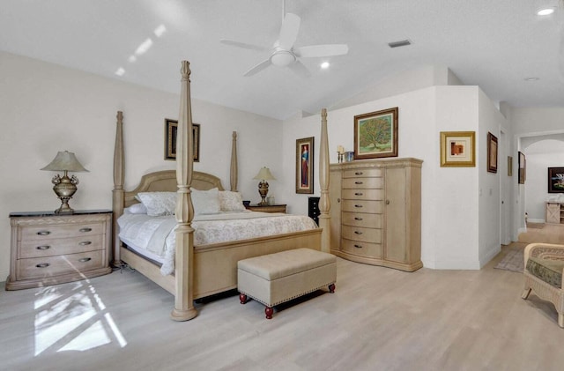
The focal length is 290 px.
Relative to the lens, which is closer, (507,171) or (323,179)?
(323,179)

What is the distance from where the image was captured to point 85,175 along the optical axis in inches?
150

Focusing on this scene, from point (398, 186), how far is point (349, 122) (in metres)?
1.62

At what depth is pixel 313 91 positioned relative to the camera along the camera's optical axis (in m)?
5.21

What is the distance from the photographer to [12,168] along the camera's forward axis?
10.9ft

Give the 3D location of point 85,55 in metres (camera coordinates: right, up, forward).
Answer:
(-2.40, 1.60, 3.50)

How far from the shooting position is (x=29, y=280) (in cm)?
310

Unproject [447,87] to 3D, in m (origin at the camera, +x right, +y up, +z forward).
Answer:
(2.34, 1.38, 4.05)

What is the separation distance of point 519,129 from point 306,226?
5544 millimetres

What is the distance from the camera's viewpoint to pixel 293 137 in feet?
20.1

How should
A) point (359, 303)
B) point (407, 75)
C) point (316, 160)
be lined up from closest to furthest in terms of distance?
point (359, 303), point (407, 75), point (316, 160)

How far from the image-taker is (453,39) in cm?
360

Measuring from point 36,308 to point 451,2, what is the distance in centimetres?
496

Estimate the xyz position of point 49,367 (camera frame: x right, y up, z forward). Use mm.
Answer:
(-1425, -1114, 1757)

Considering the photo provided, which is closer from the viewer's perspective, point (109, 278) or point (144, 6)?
point (144, 6)

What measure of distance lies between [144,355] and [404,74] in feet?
16.7

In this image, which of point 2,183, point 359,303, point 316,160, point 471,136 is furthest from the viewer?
point 316,160

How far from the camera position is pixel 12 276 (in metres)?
3.04

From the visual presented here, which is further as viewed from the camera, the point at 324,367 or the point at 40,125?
the point at 40,125

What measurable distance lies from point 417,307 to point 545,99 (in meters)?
5.09

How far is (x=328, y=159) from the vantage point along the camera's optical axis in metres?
3.58

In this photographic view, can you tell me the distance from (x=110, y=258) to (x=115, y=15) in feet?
9.71

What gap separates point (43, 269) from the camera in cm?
318
